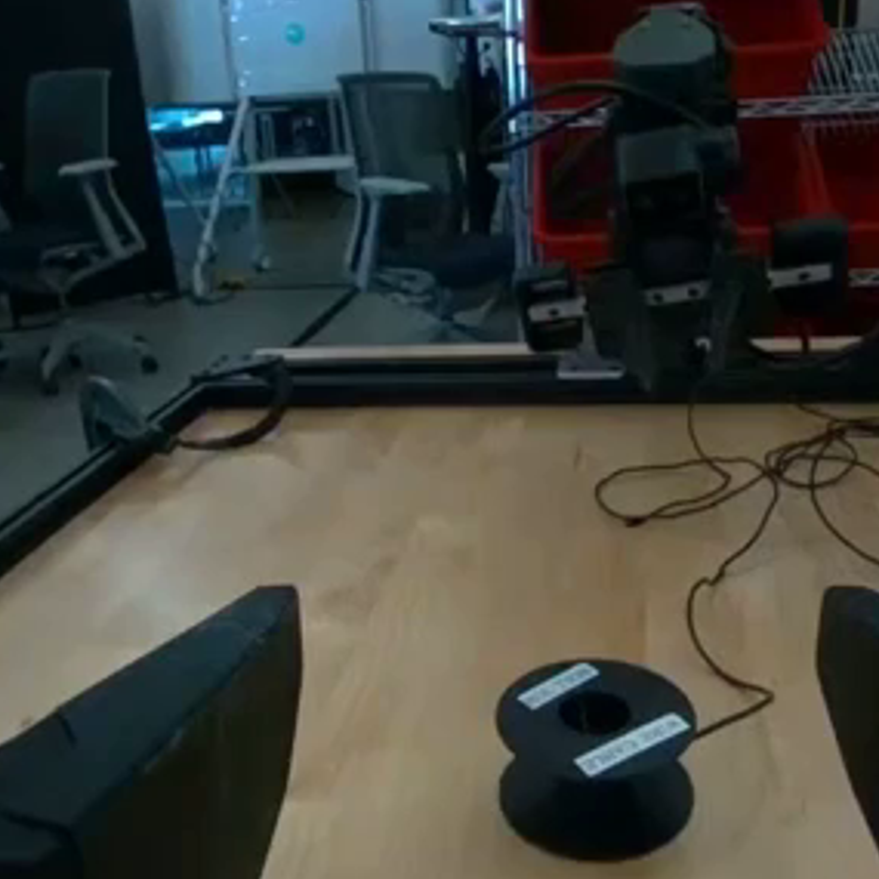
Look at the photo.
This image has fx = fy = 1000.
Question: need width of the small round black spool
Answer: Approximately 2.1 inches.

